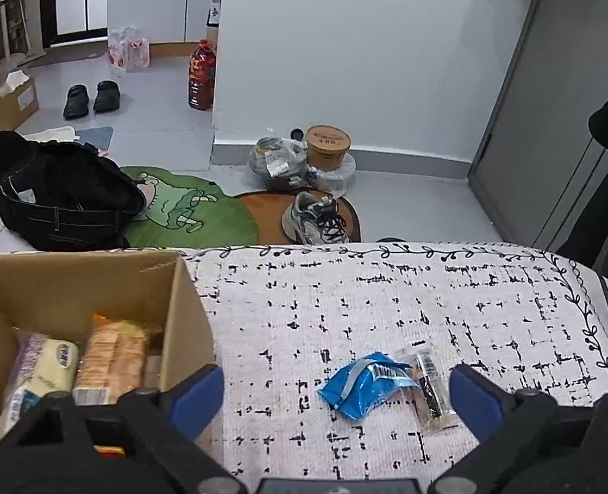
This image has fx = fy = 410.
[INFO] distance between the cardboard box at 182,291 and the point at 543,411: 173 mm
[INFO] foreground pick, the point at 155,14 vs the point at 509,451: the point at 509,451
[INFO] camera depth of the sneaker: 953 mm
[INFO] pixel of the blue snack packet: 368,390
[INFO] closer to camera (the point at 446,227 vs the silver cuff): no silver cuff in view
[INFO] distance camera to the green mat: 1082 mm
